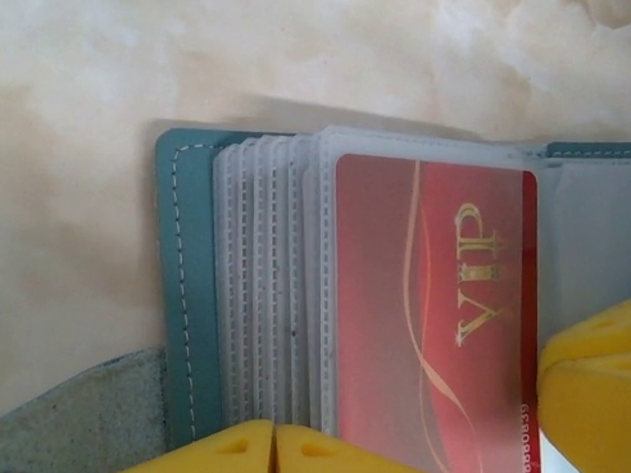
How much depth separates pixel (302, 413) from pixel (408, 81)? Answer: About 0.032 meters
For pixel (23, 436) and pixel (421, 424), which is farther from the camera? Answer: Pixel (421, 424)
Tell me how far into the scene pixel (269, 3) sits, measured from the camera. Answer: About 0.111 meters
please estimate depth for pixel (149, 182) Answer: About 0.096 meters
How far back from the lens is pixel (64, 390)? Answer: About 0.077 meters
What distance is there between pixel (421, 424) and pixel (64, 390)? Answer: About 0.066 meters
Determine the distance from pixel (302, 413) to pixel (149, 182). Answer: About 0.053 meters
